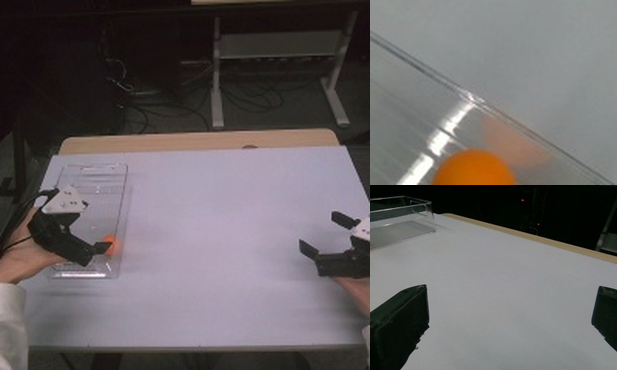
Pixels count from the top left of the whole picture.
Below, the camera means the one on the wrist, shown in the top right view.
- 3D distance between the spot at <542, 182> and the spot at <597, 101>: 5.6 cm
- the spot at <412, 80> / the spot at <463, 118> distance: 4.2 cm
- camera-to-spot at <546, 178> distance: 22.0 cm
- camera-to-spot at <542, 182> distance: 22.0 cm
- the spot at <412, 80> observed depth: 25.3 cm
